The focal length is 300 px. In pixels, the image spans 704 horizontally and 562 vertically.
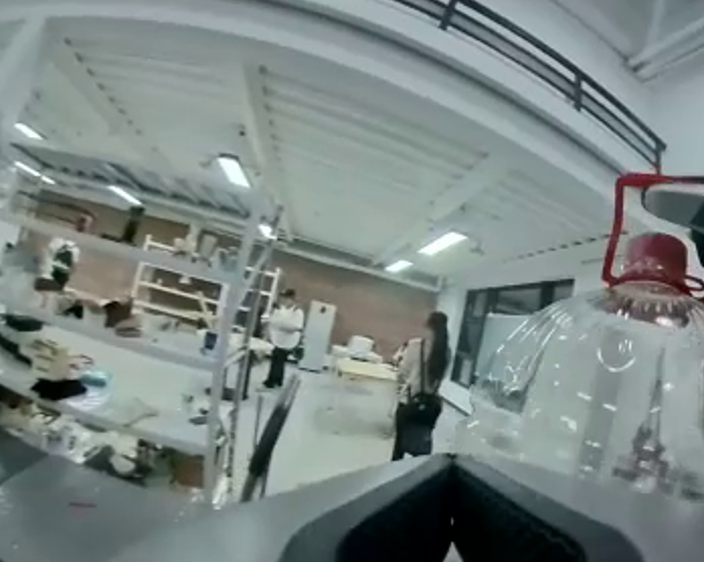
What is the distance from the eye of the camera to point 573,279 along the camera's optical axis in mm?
3344

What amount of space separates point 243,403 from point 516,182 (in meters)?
4.02

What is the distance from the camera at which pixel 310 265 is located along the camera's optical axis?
6198 mm

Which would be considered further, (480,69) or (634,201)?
(634,201)

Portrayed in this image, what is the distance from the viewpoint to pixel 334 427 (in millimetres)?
3612

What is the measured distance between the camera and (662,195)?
13.9 centimetres

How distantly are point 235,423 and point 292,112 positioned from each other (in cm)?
245.0

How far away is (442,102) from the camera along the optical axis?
5.168 ft

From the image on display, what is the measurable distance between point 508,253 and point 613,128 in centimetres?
254.4

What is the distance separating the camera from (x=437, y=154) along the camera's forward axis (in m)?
2.51

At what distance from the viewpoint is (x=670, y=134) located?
78.91 inches

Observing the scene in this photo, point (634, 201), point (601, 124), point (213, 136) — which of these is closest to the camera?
point (634, 201)

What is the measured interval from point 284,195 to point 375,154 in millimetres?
2053

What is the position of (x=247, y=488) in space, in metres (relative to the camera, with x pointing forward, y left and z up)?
(0.622, 0.259, -0.454)

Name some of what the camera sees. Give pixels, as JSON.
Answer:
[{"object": "jug", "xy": [644, 387]}]

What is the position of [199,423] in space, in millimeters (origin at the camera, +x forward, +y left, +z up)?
(1642, 896, -774)

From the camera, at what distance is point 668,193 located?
13.4 centimetres

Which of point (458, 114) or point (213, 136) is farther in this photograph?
point (213, 136)
